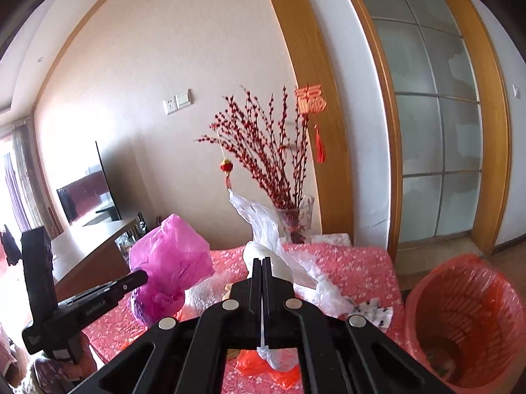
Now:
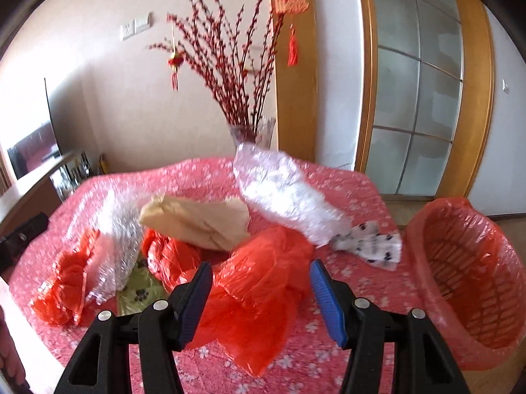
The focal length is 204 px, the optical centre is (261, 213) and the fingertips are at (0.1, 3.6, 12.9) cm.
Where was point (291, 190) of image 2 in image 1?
[316, 286]
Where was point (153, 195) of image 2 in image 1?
[221, 277]
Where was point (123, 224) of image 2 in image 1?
[202, 300]
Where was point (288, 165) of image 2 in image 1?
[314, 269]
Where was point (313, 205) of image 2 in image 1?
[328, 297]
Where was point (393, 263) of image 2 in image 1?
[384, 328]
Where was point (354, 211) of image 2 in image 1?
[366, 288]
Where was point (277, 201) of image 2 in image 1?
[308, 292]
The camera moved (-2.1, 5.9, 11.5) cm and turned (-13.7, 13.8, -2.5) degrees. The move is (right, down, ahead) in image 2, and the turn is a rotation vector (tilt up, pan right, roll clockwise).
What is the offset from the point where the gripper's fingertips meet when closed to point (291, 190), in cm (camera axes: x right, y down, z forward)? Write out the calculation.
Same point in image 1: (316, 286)
Lens distortion: too large to triangulate
Depth by eye ≈ 18.1 cm
Right of the camera = (x − centre x) × depth ÷ focal length = (291 − 261) × 18.1 ÷ 204 = 2.7 cm
Down from the camera = (y − centre y) × depth ÷ focal length = (190 − 213) × 18.1 ÷ 204 = -2.0 cm
From the fingertips = (right, down, depth) − fingertips = (2.7, -2.0, 18.1) − (0.1, 3.6, 12.9) = (2.6, -5.6, 5.2) cm
Between the fingers? no
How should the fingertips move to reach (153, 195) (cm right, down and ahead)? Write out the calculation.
Same point in image 1: (221, 277)
Lens distortion: too large to triangulate
Depth by eye ≈ 28.5 cm
Right of the camera ≈ -16.8 cm
Down from the camera ≈ -2.8 cm
From the fingertips = (right, down, depth) − fingertips = (-16.8, -2.8, 28.5) − (0.1, 3.6, 12.9) = (-16.9, -6.4, 15.6) cm
Between the fingers? no
